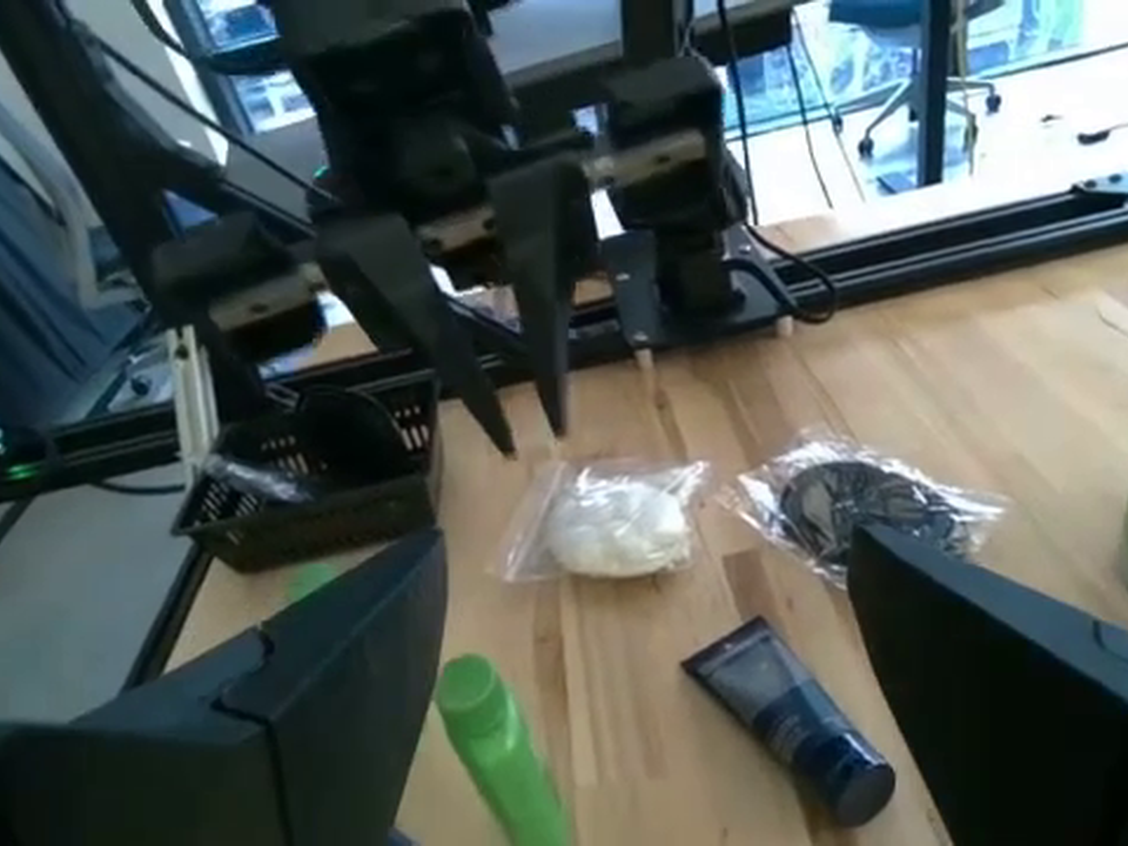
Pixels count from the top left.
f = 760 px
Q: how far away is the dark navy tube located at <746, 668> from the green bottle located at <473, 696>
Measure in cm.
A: Around 13.7 centimetres.
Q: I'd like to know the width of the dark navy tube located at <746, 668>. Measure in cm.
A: Around 3.1 centimetres.
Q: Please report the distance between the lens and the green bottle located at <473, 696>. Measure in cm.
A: Around 24.8 centimetres.
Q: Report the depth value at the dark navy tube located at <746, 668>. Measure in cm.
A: Around 33.3 centimetres.
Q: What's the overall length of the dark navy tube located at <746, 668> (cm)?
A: Around 9.8 centimetres.
